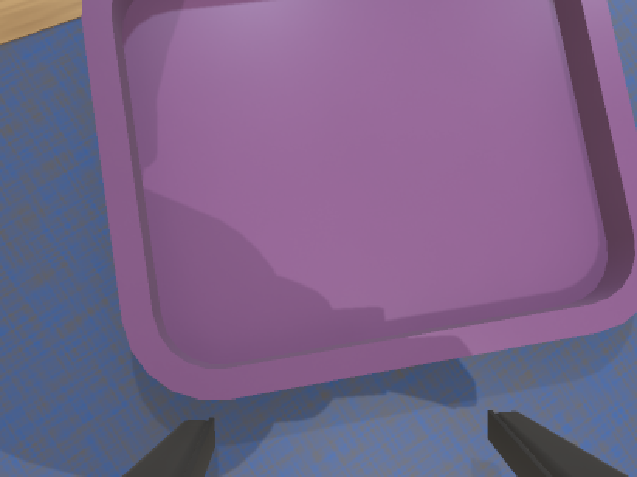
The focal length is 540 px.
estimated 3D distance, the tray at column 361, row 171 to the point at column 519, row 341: 0.062 m
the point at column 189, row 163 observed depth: 0.147 m
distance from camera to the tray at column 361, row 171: 0.152 m
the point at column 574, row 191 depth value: 0.159 m
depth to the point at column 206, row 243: 0.145 m
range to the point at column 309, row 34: 0.156 m
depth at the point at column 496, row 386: 0.152 m
